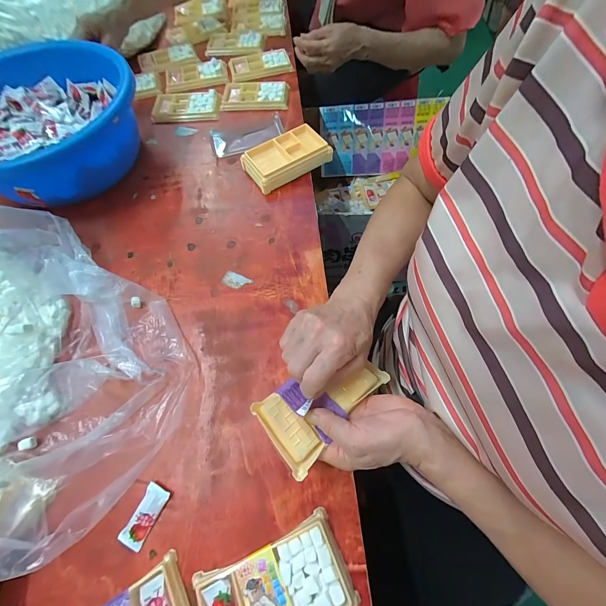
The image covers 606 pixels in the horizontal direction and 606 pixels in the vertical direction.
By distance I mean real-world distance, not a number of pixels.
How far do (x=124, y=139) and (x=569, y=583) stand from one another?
2.352 ft

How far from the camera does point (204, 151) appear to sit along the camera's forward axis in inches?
21.27

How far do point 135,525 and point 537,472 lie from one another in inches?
13.95

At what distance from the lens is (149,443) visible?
1.033 feet

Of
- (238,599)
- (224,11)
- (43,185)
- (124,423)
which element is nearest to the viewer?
(238,599)

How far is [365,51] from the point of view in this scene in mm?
611

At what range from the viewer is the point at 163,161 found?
0.530 meters

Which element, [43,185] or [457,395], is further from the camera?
[43,185]

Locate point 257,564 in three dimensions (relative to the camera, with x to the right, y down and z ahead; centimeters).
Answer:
(-4.3, 24.4, 26.7)

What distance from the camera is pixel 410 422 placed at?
0.819 ft

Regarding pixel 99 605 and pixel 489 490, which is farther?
pixel 99 605

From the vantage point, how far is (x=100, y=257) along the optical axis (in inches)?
17.53

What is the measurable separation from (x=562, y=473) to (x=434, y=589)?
399 mm

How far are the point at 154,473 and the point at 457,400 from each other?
0.319m

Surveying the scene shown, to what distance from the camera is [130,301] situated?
0.390 m

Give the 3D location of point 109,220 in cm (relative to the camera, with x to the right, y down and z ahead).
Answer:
(-32.4, -13.7, 47.9)

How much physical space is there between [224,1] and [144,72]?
35.7 centimetres

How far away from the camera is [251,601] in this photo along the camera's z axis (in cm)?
25.5

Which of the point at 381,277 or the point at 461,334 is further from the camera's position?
the point at 381,277

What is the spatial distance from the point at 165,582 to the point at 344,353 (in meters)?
0.274

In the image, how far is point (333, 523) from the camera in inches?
11.42

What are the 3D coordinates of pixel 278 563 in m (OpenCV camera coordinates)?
(-0.023, 0.244, 0.268)

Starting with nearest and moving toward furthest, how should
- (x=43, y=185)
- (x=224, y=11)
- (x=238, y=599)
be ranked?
1. (x=238, y=599)
2. (x=43, y=185)
3. (x=224, y=11)
